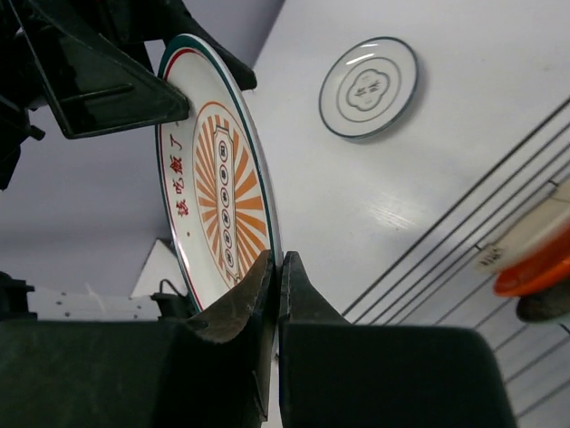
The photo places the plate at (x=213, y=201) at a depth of 21.2 cm.
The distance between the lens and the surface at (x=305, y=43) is 72.8 cm.
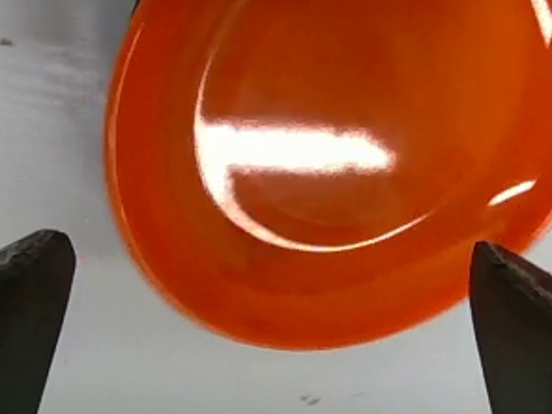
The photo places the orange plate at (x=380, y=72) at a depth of 19.9 cm.
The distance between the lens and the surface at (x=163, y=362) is 25.0 cm.
